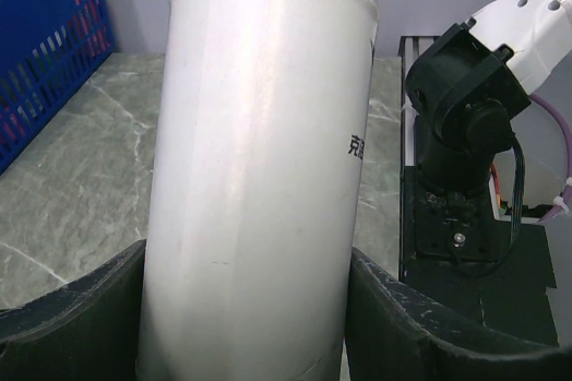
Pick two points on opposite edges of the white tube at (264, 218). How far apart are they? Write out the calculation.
Actual size ~ 5.4 cm
Endpoints: (151, 207), (353, 228)
Size in pixels = sqrt((353 - 151)**2 + (228 - 207)**2) = 203 px
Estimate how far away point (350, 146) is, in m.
0.112
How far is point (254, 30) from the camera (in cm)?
10.1
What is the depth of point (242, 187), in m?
0.100
